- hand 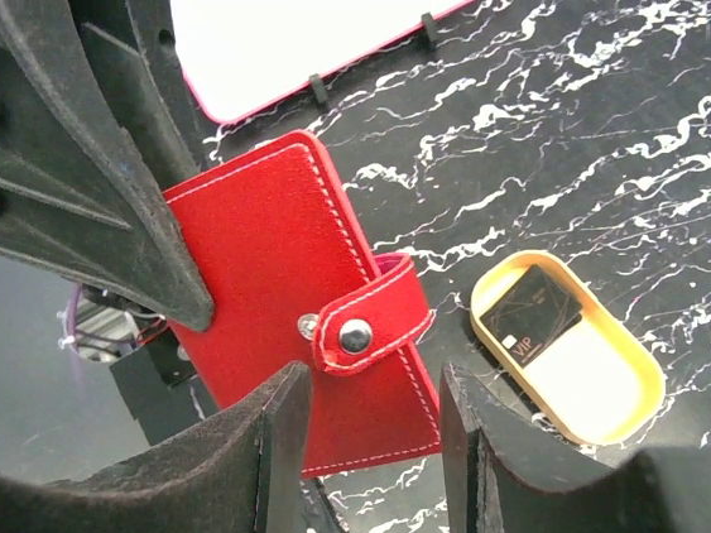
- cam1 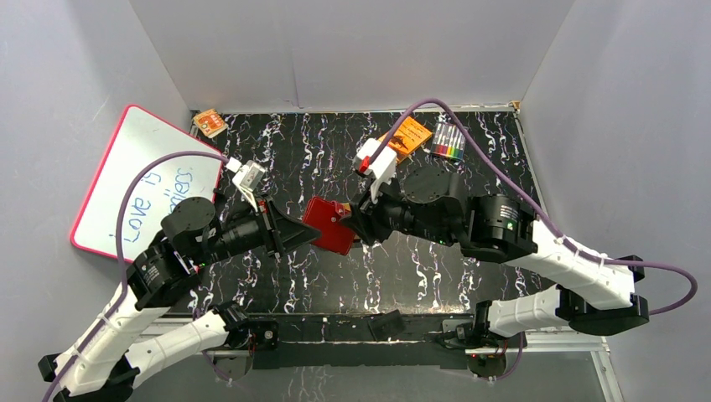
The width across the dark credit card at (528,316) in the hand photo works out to 8.1 cm.
